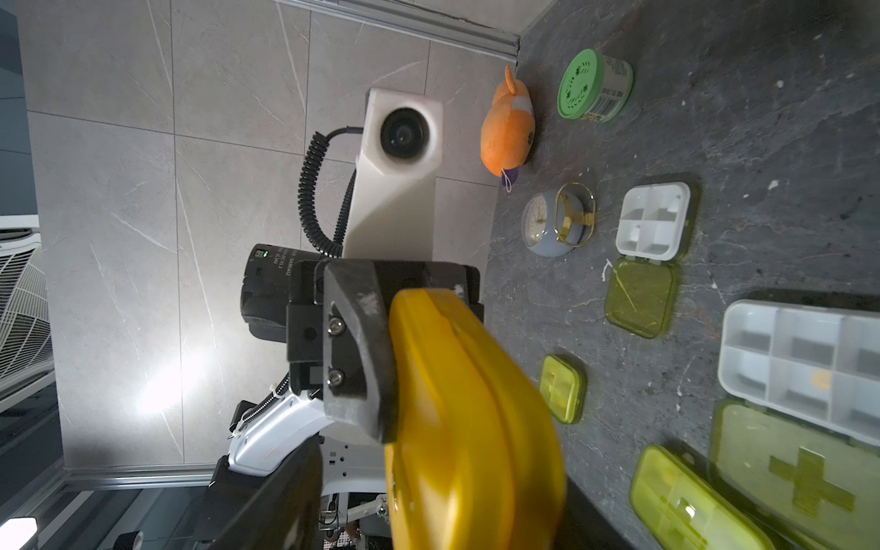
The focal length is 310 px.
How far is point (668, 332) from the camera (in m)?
0.294
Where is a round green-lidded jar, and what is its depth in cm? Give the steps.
Position in the image: (597, 81)
Opposite edges: (563, 78), (626, 101)
Span in pixels = √((626 − 563)² + (101 − 78)²) = 67 px
Actual span ≈ 7.9 cm
Distance = focal length × actual span ÷ span in pixels = 310 × 7.9 ÷ 67 = 36.6 cm
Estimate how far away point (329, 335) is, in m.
0.123
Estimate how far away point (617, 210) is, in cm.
36.3
